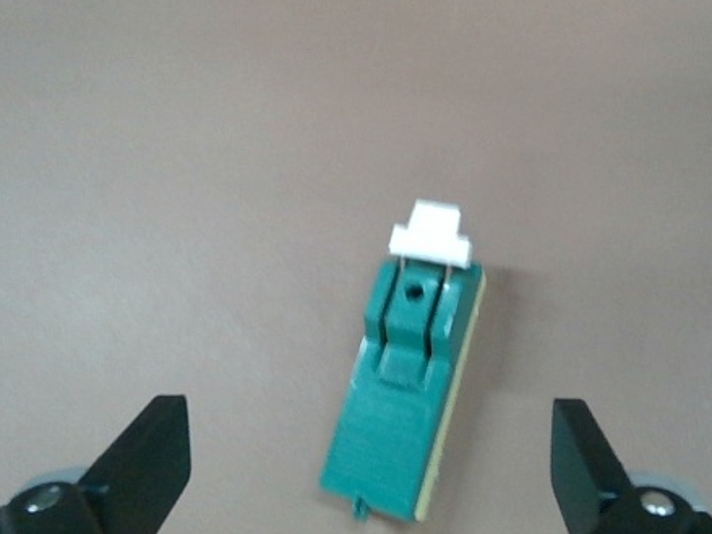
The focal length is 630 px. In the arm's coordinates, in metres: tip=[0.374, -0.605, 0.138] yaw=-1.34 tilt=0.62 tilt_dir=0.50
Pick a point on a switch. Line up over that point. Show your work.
Switch: at (407, 378)
Spot straight below the gripper: (449, 482)
Gap right in the image ~ -0.012 m
Gap up in the image ~ 0.041 m
Image right, in the arm's axes = (cos(yaw), sin(yaw)) = (cos(-1.34), sin(-1.34)) = (0.229, -0.973)
Image up, in the arm's axes = (-sin(yaw), cos(yaw)) = (0.973, 0.229)
Move = gap right * image right + gap up * image up = -0.012 * (0.229, -0.973) + 0.041 * (0.973, 0.229) = (0.037, 0.021) m
New position = tip + move = (0.374, -0.605) + (0.037, 0.021) = (0.411, -0.584) m
Length of the move = sqrt(0.037**2 + 0.021**2) = 0.043 m
Lined up before moving (within 0.02 m)? 0.043 >= 0.02, so no
